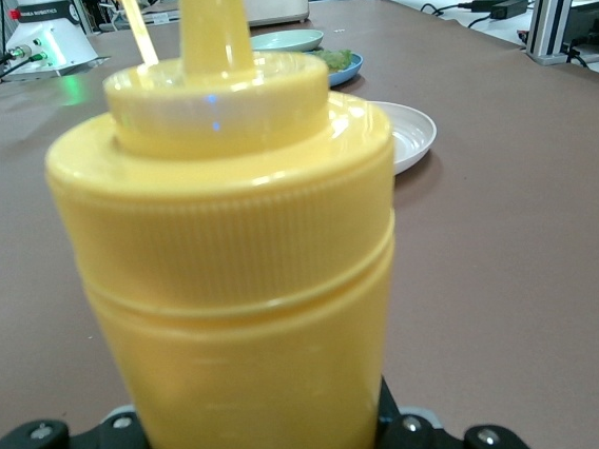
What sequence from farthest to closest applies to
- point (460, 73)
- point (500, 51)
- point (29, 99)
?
point (29, 99) → point (500, 51) → point (460, 73)

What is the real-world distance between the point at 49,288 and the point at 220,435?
299mm

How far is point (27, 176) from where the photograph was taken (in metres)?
0.507

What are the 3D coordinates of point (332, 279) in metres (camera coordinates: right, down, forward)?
(0.005, 0.009, 0.063)

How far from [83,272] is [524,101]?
1.912 ft

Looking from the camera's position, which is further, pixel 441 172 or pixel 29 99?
pixel 29 99

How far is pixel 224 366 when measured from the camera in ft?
0.214

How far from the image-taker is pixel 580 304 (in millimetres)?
234

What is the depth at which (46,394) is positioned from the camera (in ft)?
0.762

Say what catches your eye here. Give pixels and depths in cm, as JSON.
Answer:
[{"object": "yellow squeeze bottle", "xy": [237, 245], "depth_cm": 5.7}]

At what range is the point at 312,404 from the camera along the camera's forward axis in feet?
0.244

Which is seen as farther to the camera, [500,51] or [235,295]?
[500,51]

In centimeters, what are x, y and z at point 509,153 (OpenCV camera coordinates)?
(21.2, -7.2, 40.4)

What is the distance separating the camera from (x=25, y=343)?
26.9 centimetres

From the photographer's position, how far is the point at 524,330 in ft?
0.736

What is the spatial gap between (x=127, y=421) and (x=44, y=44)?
46.41 inches

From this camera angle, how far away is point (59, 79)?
982mm

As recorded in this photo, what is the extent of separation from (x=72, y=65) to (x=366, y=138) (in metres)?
1.223
